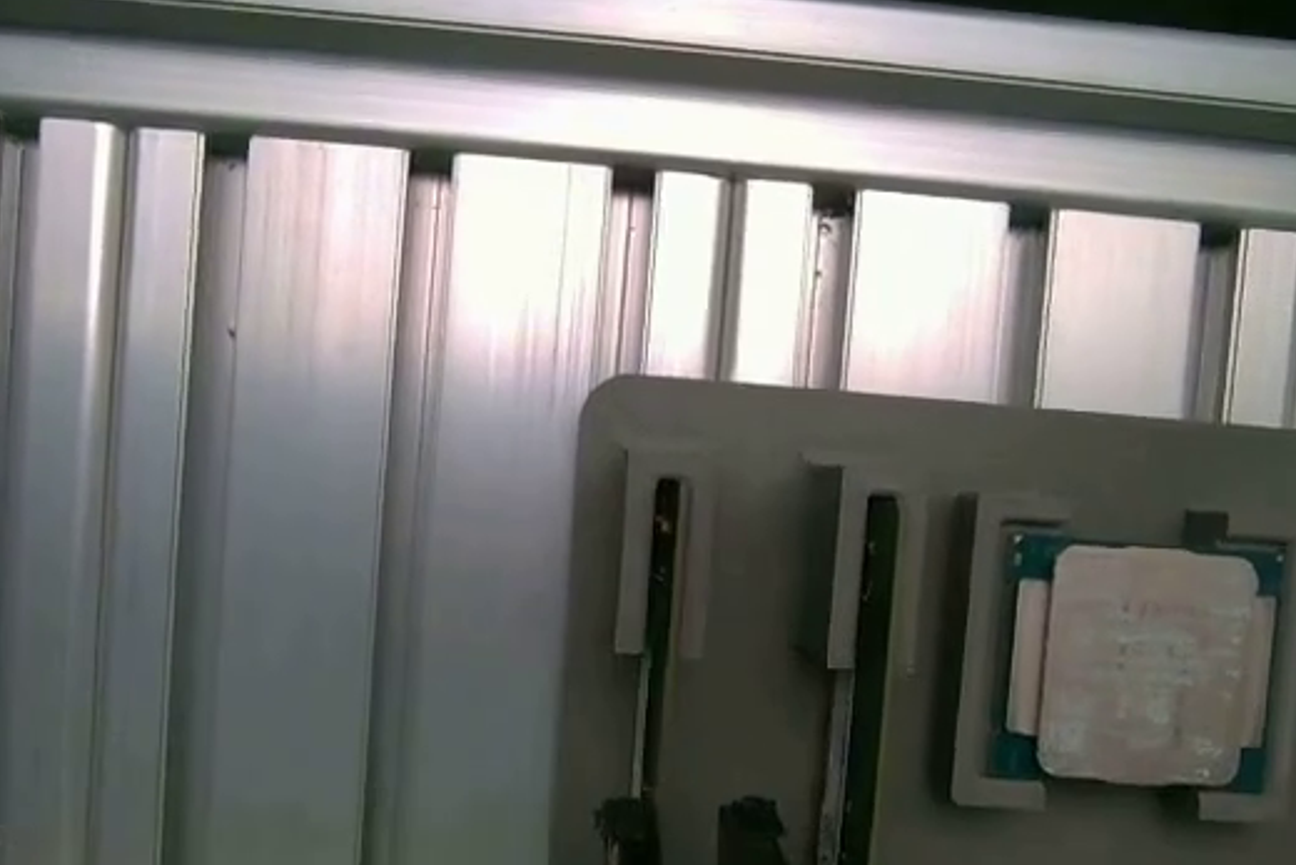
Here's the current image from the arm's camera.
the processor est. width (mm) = 50
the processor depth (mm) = 178
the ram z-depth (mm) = 187
